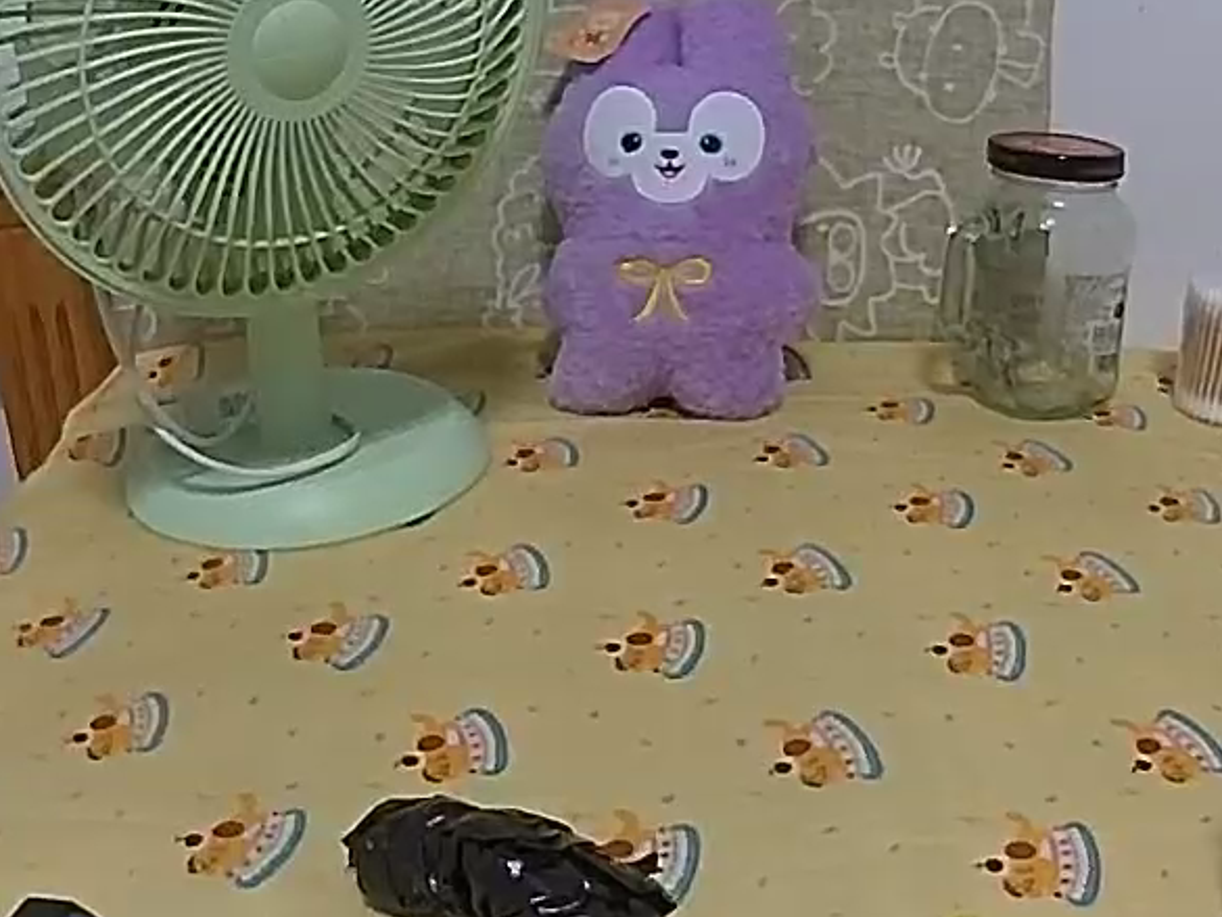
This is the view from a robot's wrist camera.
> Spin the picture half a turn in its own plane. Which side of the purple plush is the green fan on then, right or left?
right
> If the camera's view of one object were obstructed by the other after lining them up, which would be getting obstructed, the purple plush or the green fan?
the purple plush
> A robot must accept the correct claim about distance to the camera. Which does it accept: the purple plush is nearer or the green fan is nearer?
the green fan is nearer
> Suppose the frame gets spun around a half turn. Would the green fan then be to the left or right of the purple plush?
right
